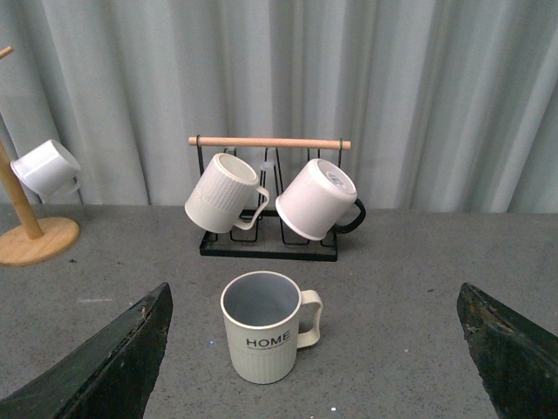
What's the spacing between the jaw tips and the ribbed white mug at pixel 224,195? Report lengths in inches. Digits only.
16.0
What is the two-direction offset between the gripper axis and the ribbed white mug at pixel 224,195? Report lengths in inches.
left: 3.4 / down: 6.1
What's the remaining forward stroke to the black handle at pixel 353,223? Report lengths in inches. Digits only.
14.9
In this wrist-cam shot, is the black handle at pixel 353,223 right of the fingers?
yes
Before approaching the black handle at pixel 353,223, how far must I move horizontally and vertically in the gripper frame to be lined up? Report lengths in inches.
right: 4.1 / down: 8.3
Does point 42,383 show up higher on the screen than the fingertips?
no
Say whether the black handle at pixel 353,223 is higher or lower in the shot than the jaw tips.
higher
